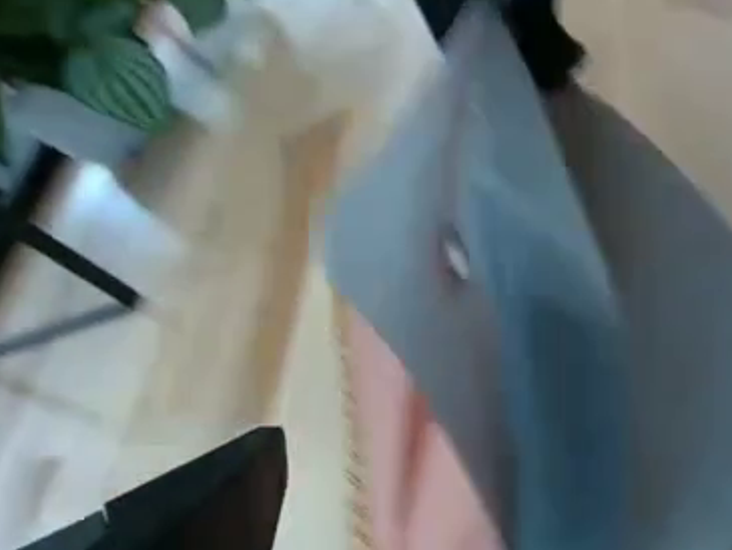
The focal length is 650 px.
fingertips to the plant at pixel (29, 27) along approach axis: 0.30 meters
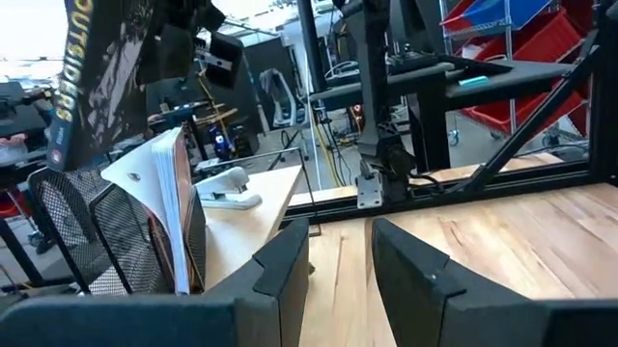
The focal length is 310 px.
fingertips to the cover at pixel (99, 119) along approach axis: 0.15 meters
